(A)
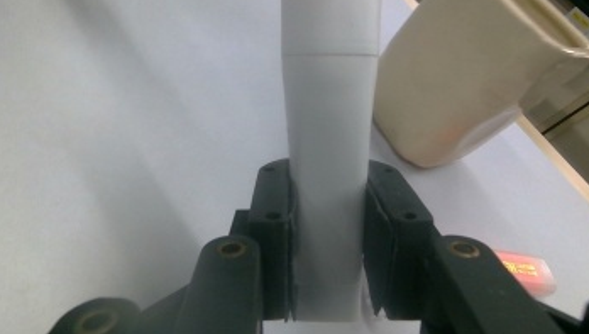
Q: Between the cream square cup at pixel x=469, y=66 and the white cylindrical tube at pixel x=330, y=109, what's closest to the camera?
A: white cylindrical tube
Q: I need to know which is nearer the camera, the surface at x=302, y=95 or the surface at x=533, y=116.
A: surface at x=302, y=95
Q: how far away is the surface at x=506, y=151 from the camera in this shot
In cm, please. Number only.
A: 33.3
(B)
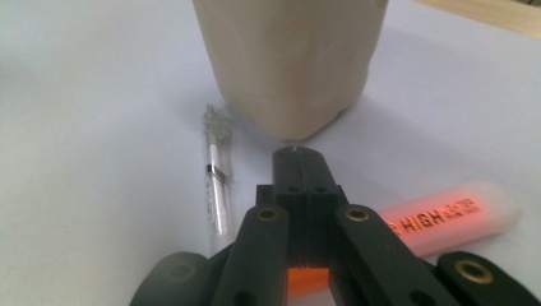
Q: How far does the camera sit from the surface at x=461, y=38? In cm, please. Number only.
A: 22.6
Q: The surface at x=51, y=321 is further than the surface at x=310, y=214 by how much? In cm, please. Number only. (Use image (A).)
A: 2.8
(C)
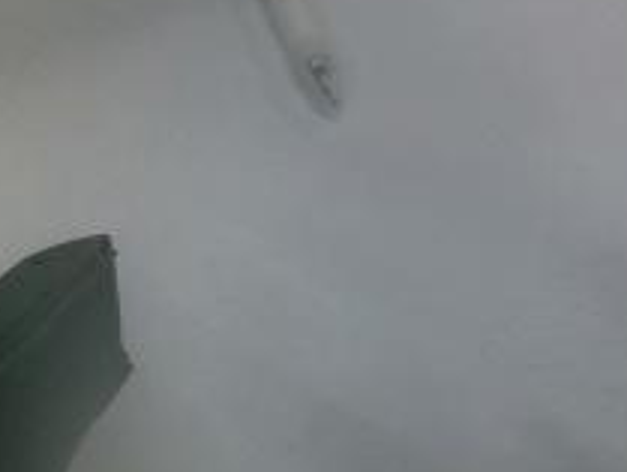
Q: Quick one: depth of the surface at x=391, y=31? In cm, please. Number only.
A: 20.4
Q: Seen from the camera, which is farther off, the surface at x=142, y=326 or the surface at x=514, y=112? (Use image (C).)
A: surface at x=514, y=112
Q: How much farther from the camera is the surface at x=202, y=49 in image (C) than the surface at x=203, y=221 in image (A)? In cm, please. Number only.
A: 4.5
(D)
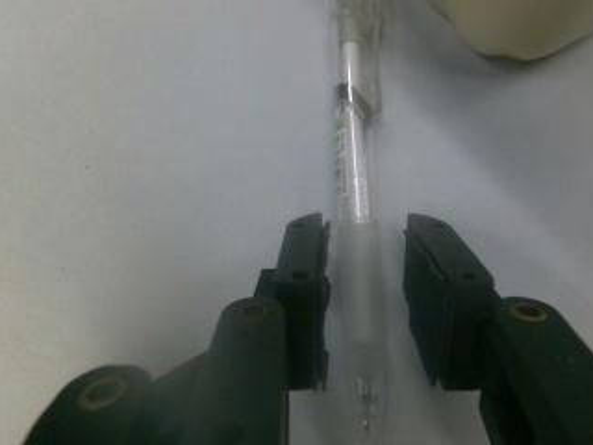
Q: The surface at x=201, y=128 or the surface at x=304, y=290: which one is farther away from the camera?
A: surface at x=201, y=128
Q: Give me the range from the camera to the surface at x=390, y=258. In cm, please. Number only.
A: 11.4
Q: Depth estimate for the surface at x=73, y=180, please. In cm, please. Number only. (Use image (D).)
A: 13.5
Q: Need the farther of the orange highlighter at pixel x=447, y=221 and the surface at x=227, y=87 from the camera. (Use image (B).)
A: surface at x=227, y=87
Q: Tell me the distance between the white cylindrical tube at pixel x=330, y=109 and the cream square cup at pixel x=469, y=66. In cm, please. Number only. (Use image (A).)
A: 14.7
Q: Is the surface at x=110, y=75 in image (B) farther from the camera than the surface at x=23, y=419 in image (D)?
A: Yep
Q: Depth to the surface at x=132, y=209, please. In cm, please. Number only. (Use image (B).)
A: 15.5
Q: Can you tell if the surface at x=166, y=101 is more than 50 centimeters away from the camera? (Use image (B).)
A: Nope
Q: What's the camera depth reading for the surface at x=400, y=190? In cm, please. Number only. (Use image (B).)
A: 15.0
